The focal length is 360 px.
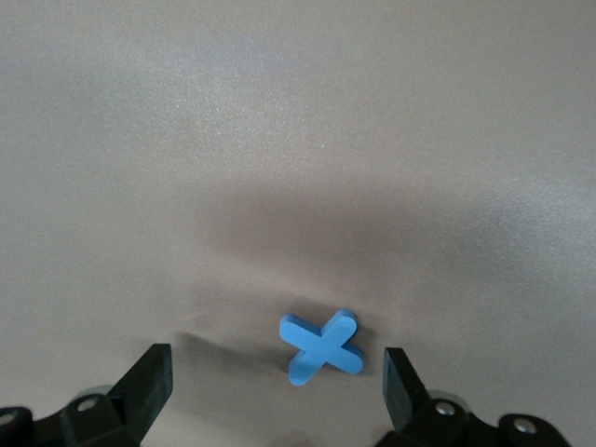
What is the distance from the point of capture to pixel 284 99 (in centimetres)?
14.1

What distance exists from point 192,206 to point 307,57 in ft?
0.246

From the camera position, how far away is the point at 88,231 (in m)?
0.154

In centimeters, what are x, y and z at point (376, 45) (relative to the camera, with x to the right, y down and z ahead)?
(2.9, -6.9, 13.6)

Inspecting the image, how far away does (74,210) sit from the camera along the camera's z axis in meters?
0.153

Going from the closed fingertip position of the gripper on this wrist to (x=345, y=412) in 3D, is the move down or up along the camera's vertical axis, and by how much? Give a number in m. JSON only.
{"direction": "down", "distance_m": 0.021}

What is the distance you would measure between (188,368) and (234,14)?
149mm

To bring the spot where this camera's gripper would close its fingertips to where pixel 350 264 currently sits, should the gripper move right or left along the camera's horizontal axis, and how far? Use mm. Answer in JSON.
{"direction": "right", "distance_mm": 31}

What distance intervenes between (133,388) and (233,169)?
0.283 feet

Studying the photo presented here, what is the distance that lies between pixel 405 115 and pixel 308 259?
6.9 cm

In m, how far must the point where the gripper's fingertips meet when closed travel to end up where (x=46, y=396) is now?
0.110

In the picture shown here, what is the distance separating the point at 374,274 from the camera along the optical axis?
5.93 inches

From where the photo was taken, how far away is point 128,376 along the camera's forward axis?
4.77 inches

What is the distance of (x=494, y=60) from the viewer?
0.135m

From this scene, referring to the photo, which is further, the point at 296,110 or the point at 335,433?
the point at 335,433

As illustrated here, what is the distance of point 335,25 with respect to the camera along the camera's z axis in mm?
136

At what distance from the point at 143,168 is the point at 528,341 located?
17.7 centimetres

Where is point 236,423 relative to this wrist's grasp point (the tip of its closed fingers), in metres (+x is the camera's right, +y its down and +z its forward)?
(-0.020, 0.028, 0.001)

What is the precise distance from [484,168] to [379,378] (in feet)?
0.324

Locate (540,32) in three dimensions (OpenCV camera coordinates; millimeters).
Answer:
(89, -73, 133)

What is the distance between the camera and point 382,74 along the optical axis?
0.453 ft

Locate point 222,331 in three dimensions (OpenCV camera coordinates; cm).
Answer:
(-3.5, 4.6, 15.8)

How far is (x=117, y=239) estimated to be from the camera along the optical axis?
0.154m
